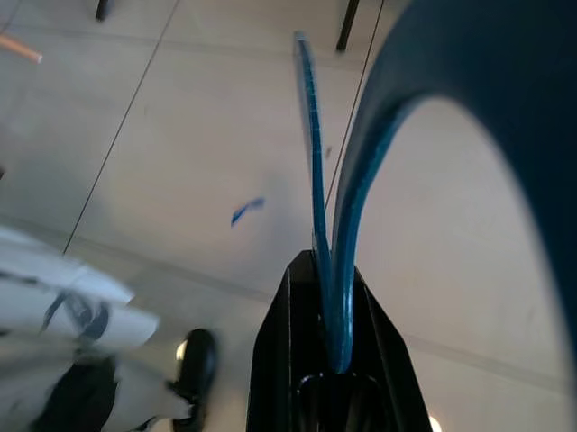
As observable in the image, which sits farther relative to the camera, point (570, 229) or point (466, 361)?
point (466, 361)

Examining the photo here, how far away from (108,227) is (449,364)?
2.557ft

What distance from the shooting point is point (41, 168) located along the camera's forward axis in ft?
3.118

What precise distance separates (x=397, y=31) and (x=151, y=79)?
3.402ft

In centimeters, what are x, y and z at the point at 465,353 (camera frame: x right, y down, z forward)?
(30.1, 24.1, 61.8)

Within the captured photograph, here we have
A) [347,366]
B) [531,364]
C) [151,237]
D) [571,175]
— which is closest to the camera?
[571,175]

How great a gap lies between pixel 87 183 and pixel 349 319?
0.990 m

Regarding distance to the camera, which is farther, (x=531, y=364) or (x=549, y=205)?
(x=531, y=364)

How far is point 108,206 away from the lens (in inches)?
34.66

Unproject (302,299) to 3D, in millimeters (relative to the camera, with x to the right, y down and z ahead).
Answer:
(3, 19, 78)

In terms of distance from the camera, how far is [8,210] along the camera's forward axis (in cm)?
93.2

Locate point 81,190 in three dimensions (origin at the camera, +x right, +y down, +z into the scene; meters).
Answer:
(-0.520, -0.055, 0.908)

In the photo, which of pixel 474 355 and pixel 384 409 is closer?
pixel 384 409

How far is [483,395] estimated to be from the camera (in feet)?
1.947

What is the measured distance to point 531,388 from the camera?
1.913 feet

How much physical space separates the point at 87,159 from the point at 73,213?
0.145 metres

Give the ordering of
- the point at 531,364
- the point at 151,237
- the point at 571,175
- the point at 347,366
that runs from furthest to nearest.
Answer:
the point at 151,237, the point at 531,364, the point at 347,366, the point at 571,175

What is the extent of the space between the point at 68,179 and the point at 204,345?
1.870 feet

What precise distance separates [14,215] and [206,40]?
0.670 metres

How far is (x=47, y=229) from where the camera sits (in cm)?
89.4

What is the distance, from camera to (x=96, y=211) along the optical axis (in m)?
0.882

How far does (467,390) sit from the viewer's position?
60.1 cm

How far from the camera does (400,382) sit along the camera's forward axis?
64 millimetres
